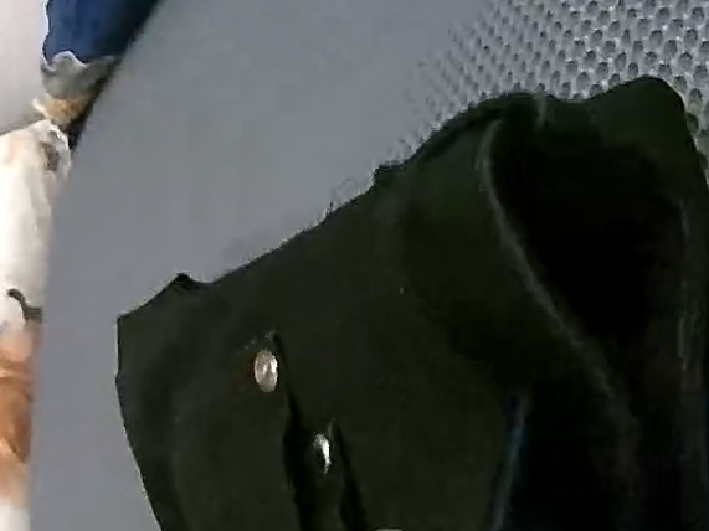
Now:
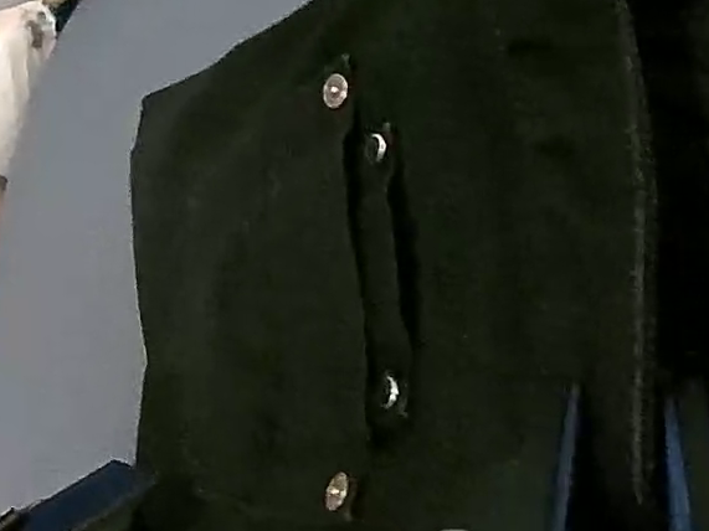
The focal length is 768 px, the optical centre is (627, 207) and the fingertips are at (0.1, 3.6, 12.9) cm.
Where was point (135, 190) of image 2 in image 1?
[128, 422]
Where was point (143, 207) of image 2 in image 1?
[138, 442]
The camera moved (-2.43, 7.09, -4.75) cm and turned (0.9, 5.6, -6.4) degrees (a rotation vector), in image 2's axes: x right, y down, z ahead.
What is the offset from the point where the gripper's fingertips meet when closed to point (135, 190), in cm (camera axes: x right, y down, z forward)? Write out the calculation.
Match in image 1: (128, 422)
Lens distortion: too large to triangulate
Depth by eye ≈ 27.2 cm
Right of the camera ≈ -20.5 cm
Down from the camera ≈ -0.7 cm
From the fingertips = (right, down, depth) − fingertips = (-20.5, -0.7, 27.2) − (0.1, 3.6, 12.9) = (-20.6, -4.3, 14.3) cm
Would closing now pinch that exact spot? no
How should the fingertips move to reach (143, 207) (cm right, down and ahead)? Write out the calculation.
Match in image 1: (138, 442)
Lens distortion: too large to triangulate
Depth by eye ≈ 26.8 cm
Right of the camera ≈ -19.7 cm
Down from the camera ≈ 0.0 cm
From the fingertips = (right, down, depth) − fingertips = (-19.7, 0.0, 26.8) − (0.1, 3.6, 12.9) = (-19.8, -3.6, 13.9) cm
Would closing now pinch that exact spot? no
